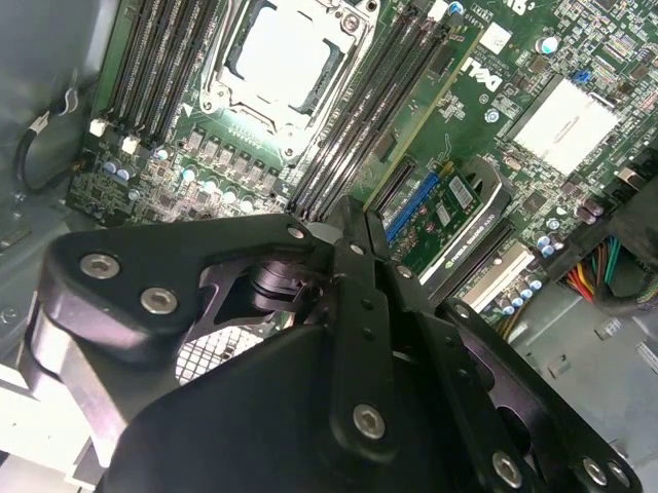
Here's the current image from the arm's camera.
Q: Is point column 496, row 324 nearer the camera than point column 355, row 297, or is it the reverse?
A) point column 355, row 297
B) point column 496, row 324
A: A
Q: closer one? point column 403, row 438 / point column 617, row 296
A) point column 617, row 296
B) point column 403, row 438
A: B
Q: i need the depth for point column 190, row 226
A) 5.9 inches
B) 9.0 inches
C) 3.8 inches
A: C
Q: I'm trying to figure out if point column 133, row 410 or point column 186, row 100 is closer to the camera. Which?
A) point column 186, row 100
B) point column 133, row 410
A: B
